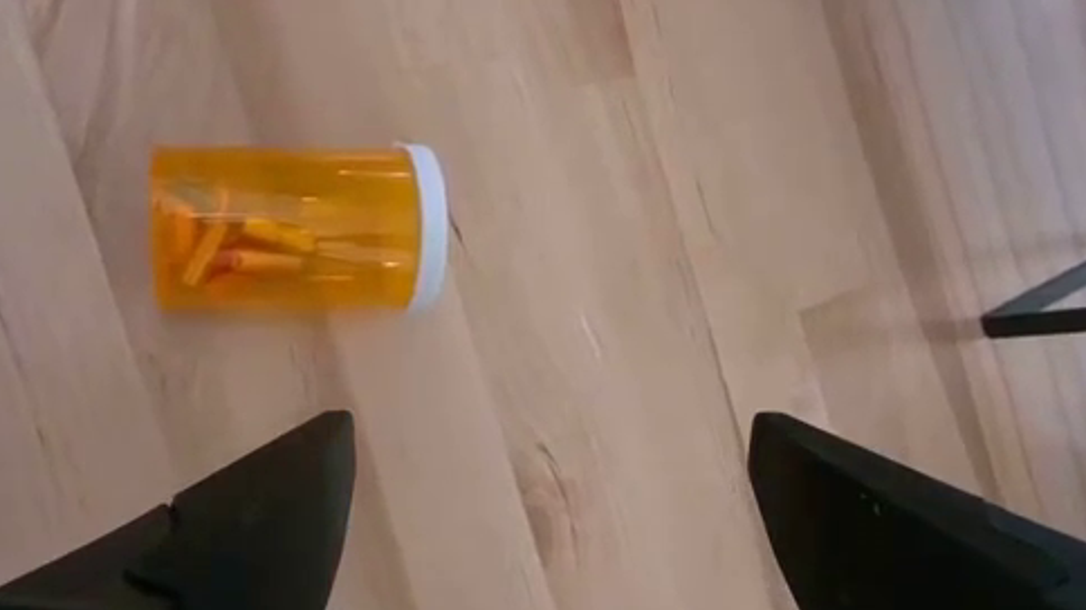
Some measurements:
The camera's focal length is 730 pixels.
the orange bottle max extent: 7.1 cm
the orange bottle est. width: 4.1 cm
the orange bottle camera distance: 18.0 cm
